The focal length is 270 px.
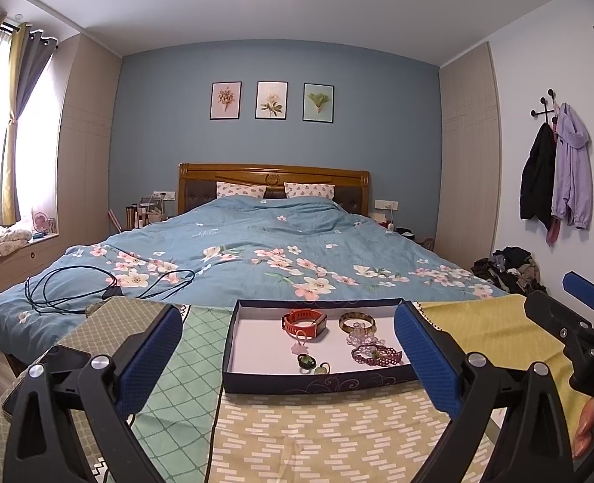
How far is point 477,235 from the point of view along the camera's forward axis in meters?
1.95

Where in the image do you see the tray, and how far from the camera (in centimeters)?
(319, 384), 26.3 centimeters

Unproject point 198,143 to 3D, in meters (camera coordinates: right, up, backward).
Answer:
(-0.957, 0.954, -2.345)

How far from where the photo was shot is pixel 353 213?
8.007ft

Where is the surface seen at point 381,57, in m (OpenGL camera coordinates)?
(0.924, 1.940, -2.227)

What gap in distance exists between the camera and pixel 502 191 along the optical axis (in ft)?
5.33

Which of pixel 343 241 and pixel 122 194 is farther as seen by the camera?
pixel 122 194

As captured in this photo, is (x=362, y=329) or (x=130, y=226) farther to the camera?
(x=130, y=226)

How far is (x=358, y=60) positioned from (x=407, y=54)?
586 mm

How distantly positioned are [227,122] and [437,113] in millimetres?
2243

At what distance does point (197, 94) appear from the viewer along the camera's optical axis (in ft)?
7.33

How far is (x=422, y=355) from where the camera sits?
0.09 meters

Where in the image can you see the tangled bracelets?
(375, 354)

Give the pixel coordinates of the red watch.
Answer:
(304,322)

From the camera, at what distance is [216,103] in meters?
2.27

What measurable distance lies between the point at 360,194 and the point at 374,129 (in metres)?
0.69

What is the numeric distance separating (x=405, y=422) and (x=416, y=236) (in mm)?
2727

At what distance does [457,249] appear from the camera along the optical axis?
2237 millimetres

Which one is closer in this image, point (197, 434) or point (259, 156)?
point (197, 434)

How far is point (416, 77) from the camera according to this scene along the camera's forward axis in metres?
2.28
